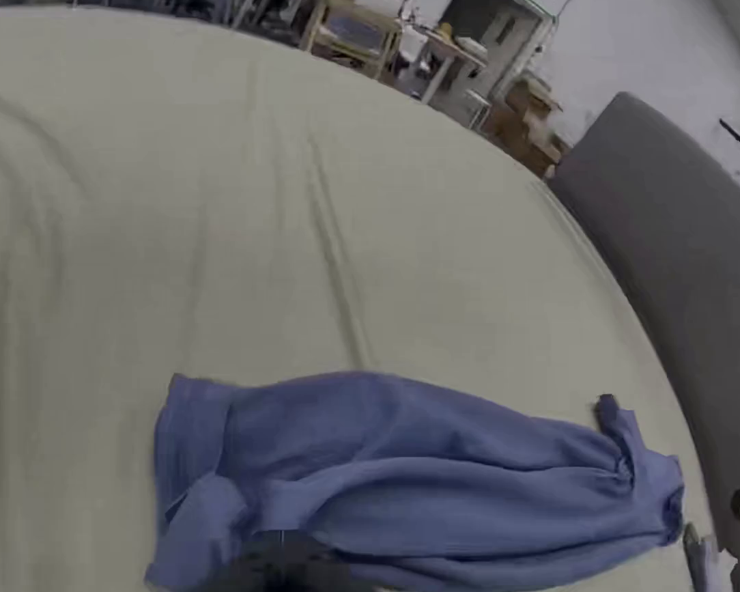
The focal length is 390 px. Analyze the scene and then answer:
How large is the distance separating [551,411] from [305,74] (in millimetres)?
786

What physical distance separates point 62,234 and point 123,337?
0.102 m

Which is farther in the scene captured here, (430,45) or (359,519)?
(430,45)

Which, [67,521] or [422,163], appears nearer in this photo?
[67,521]

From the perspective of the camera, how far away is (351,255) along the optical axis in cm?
34.9

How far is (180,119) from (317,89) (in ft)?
1.285

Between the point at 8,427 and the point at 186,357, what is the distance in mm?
106

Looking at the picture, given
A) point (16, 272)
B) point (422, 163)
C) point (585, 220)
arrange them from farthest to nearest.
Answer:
point (585, 220), point (422, 163), point (16, 272)

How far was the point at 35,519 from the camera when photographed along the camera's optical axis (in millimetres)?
103

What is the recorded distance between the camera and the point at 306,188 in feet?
1.286

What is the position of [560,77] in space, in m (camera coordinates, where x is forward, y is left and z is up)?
(5.547, -3.322, 3.719)

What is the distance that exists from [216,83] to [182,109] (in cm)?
14.6

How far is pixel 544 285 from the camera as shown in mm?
573

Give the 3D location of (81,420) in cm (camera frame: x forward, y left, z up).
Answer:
(14.4, 13.9, -5.7)

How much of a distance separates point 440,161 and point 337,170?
328 mm

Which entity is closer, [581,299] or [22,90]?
[22,90]

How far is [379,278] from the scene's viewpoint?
34.6 centimetres

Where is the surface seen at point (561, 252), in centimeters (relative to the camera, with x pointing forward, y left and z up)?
(77.2, -40.5, 10.3)

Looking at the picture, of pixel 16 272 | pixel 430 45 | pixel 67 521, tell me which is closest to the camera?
pixel 67 521

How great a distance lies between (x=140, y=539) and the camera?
0.125 meters

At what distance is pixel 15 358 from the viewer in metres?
0.142

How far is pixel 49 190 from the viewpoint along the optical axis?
0.748ft

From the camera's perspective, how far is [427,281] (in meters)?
0.385
